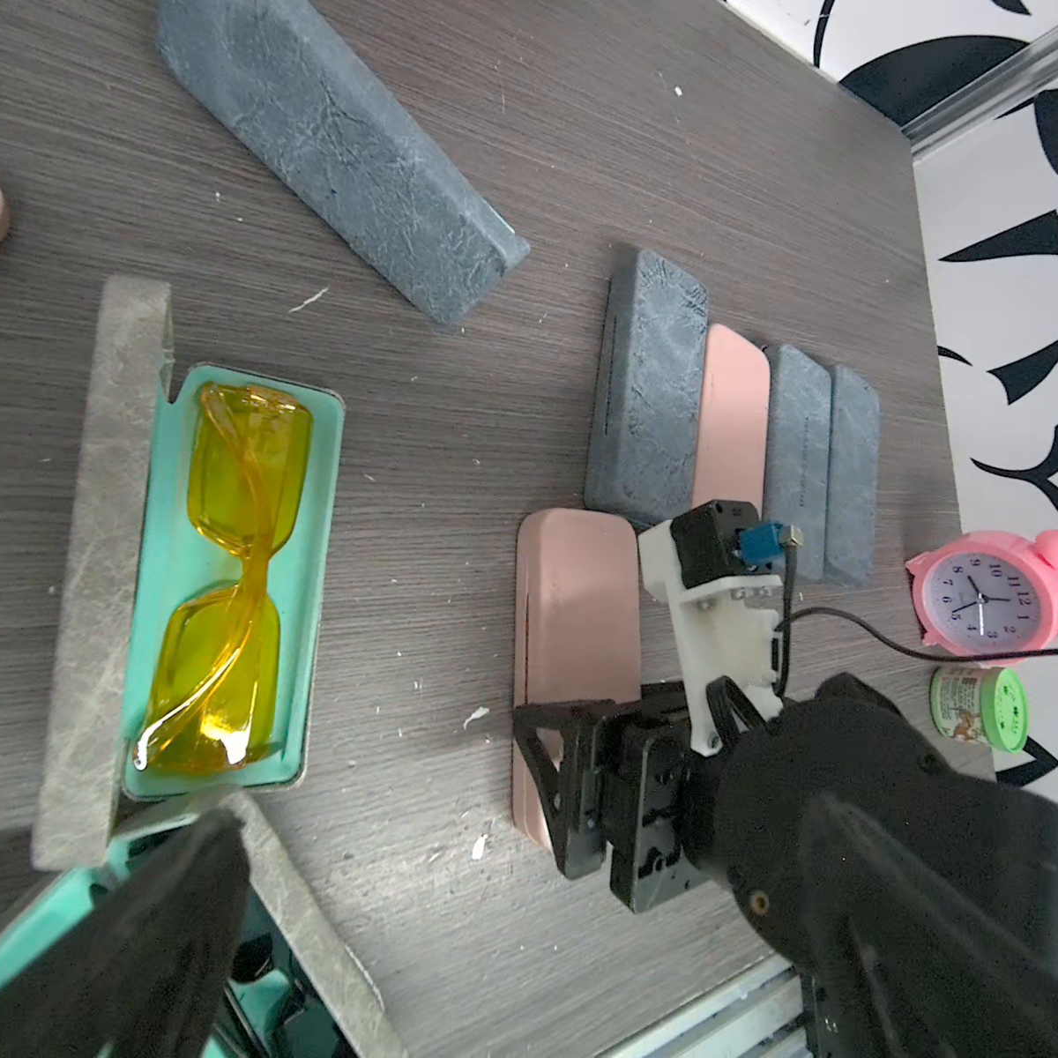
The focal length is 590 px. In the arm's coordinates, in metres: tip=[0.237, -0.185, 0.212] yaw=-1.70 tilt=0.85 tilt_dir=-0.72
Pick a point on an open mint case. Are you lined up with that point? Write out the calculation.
Open mint case: at (93, 568)
Spot straight below the gripper: (281, 719)
Error right in the picture ≈ -0.067 m
Error up in the picture ≈ 0.048 m
Picture right, in the arm's axes = (cos(yaw), sin(yaw)) = (cos(-1.70), sin(-1.70)) = (-0.129, -0.992)
Picture up, in the arm's axes = (-sin(yaw), cos(yaw)) = (0.992, -0.129)
Move = error right × picture right + error up × picture up = -0.067 × (-0.129, -0.992) + 0.048 × (0.992, -0.129) = (0.056, 0.060) m
New position = tip + move = (0.237, -0.185) + (0.056, 0.060) = (0.293, -0.125) m
Distance to move = √(0.056² + 0.060²) = 0.082 m
Lined up (within 0.02 m)? 0.082 ≥ 0.02, so no
